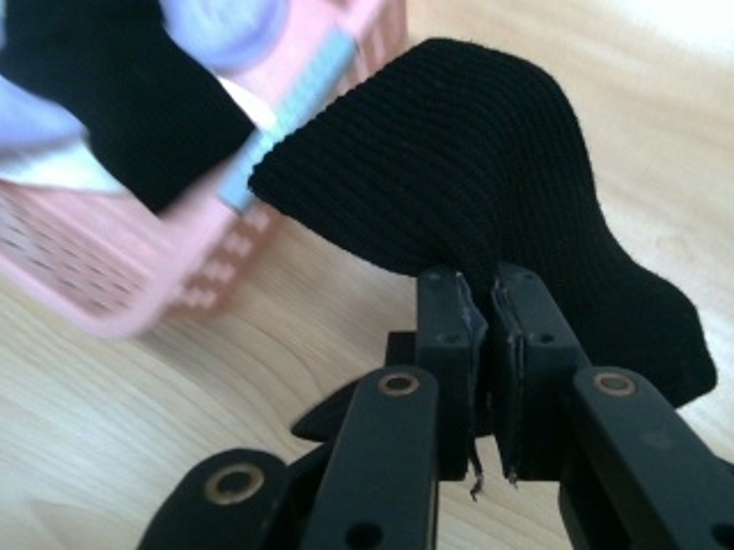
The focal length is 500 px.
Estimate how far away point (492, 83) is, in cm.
13.0
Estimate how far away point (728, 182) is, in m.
0.263
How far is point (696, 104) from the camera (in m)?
0.269
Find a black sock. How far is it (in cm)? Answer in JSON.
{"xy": [92, 53], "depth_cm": 25.9}
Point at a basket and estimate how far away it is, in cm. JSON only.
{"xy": [125, 269], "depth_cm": 26.3}
